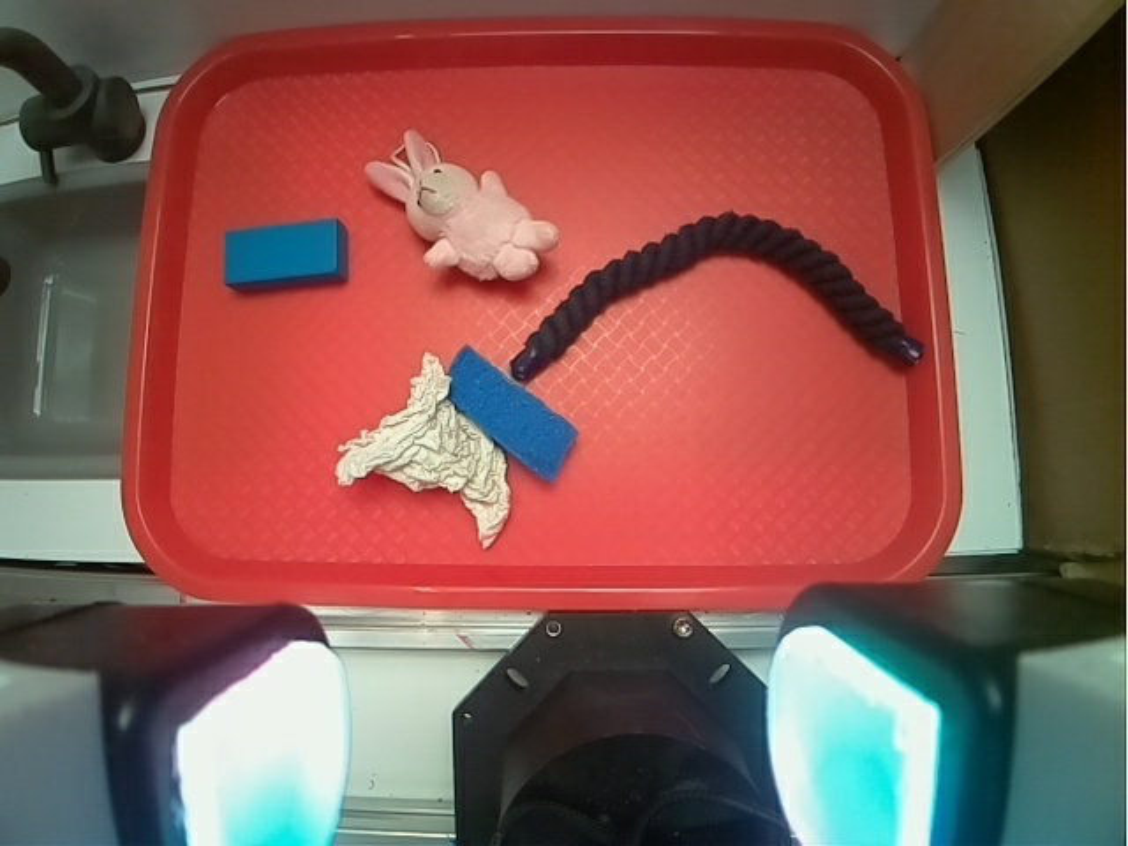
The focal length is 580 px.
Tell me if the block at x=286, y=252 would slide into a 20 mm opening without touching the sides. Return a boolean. false
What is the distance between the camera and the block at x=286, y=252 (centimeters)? 30 cm
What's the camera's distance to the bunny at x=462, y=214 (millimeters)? 277 mm
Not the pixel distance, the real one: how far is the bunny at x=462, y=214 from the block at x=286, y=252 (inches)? 4 in
